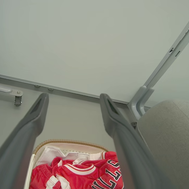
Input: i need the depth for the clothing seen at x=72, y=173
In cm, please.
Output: Depth: 43.2 centimeters.
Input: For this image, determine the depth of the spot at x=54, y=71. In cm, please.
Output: Approximately 70.5 centimeters.
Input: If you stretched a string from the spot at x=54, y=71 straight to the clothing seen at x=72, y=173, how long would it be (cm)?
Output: My estimate is 51.0 centimeters.
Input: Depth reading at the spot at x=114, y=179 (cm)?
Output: About 39.4 centimeters.
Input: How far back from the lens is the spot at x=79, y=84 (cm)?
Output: 79.8 centimeters.
